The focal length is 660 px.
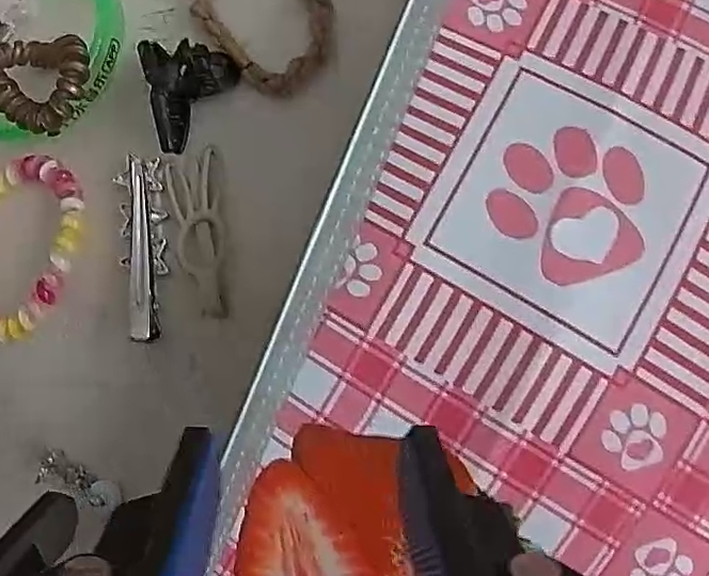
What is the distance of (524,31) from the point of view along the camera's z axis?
0.19m

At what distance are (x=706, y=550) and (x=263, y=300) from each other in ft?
0.50

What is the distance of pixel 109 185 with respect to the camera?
21.5 cm

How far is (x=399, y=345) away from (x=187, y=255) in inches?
2.87

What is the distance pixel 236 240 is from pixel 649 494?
0.14 metres

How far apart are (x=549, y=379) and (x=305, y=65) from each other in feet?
0.39

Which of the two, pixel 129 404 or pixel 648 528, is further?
pixel 129 404

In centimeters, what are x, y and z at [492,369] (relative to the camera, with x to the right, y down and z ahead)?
(3.9, 2.3, 18.2)

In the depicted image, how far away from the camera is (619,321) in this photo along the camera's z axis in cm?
17.4

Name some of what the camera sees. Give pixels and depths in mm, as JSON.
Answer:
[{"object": "tray", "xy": [375, 130], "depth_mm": 173}]

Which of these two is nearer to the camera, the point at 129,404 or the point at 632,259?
the point at 632,259

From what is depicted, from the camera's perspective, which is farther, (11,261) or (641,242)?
(11,261)

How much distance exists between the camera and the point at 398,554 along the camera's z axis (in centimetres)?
18.5

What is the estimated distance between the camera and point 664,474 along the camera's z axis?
16.7 centimetres

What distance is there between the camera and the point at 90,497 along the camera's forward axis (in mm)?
205

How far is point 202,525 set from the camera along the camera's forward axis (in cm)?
10.0

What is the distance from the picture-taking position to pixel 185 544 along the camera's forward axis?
0.09 m

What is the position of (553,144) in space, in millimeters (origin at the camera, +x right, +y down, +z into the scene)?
(58, -41, 183)
